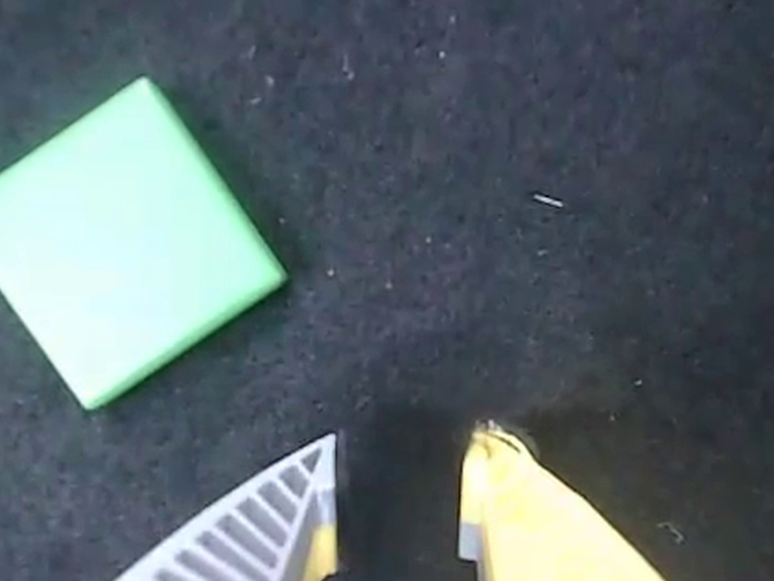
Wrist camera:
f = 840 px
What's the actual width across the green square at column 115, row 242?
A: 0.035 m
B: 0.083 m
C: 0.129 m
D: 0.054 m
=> A
